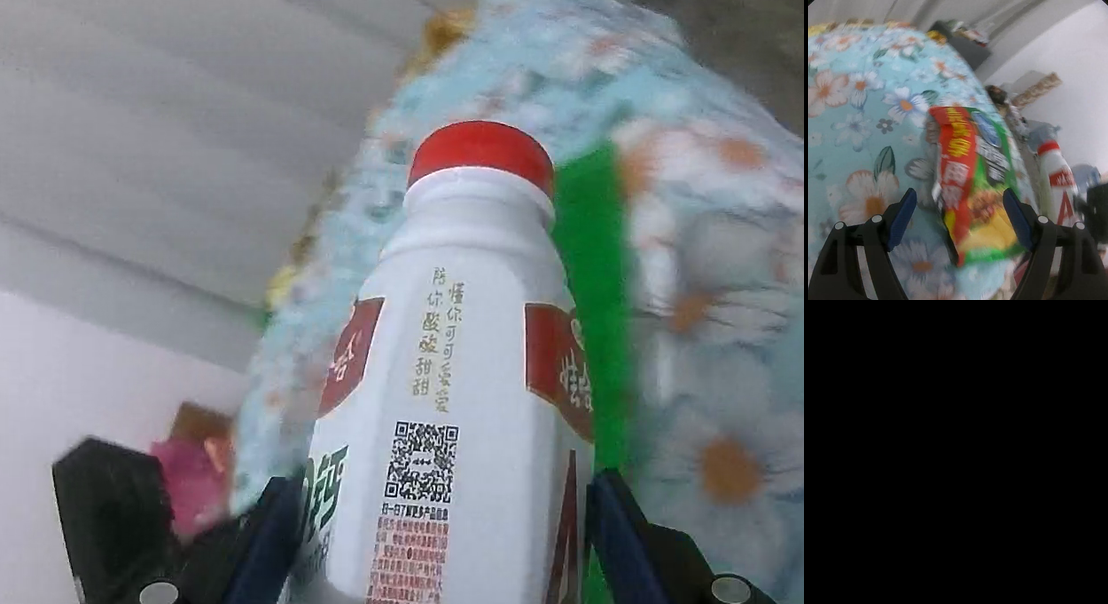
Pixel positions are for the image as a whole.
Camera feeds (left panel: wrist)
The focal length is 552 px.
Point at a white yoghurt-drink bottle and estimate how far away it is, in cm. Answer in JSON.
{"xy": [435, 523], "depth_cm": 9.1}
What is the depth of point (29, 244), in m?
1.173
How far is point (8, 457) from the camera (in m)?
1.152
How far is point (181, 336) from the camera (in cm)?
138.5
